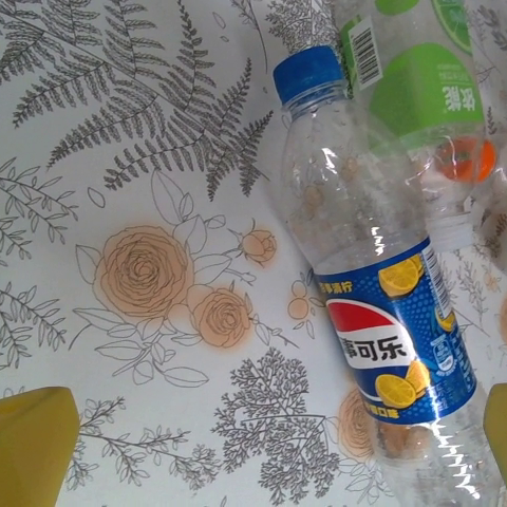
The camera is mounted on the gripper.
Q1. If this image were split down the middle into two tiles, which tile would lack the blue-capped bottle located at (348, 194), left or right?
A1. Left.

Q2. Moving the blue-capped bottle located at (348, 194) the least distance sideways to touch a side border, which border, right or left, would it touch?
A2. Right.

